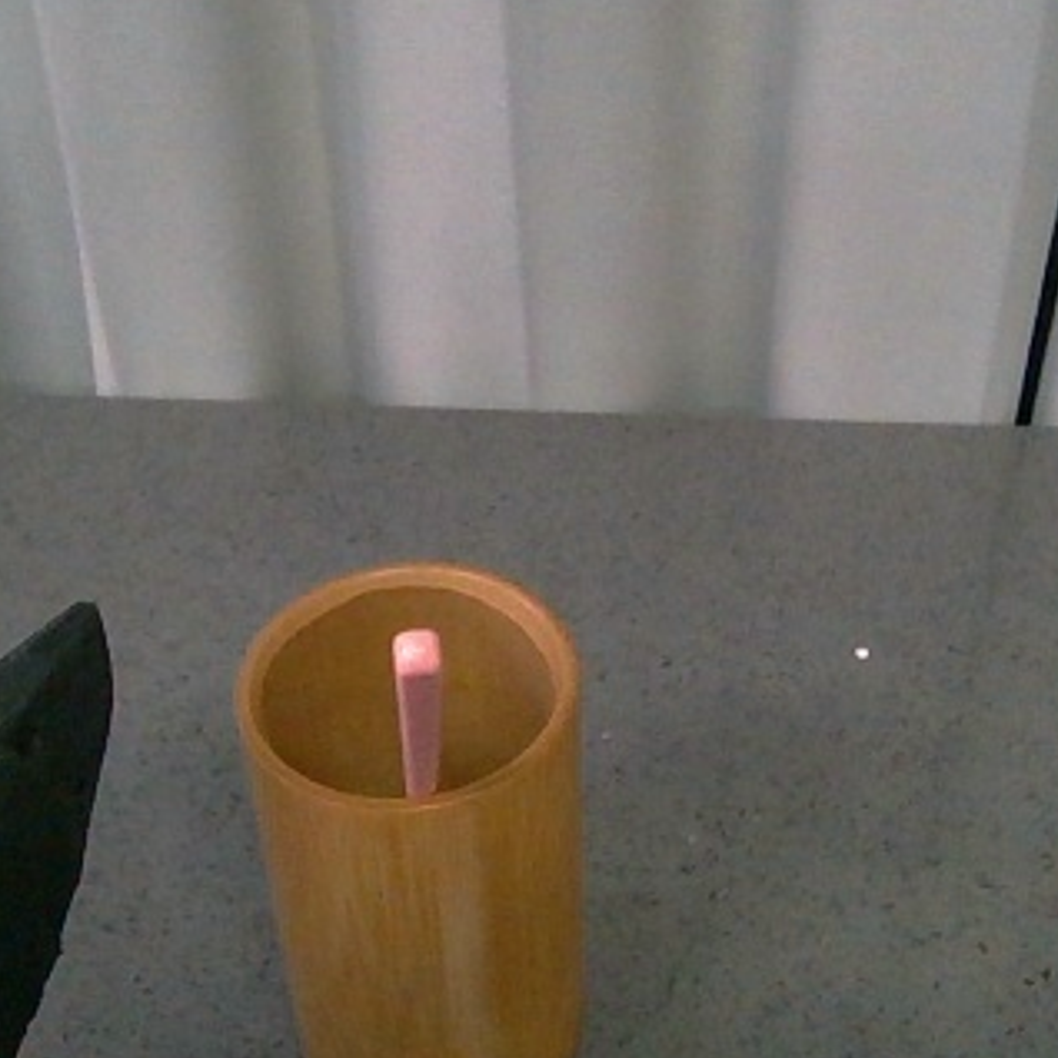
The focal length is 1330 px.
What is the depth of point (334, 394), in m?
0.68
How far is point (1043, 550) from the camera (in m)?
0.54
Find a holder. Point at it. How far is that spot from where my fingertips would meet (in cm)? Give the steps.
Where the fingertips would meet: at (628, 643), depth ≈ 10.0 cm
Holder: at (410, 860), depth ≈ 28.1 cm
Ahead = object depth - fingertip depth = 28.1 - 10.0 = 18.1 cm
Right of the fingertips ≈ -3.2 cm
Down from the fingertips ≈ 8.7 cm
Distance = √(ahead² + right² + down²) = √(18.1² + (-3.2)² + 8.7²) = 20.3 cm
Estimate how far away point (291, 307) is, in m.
0.66
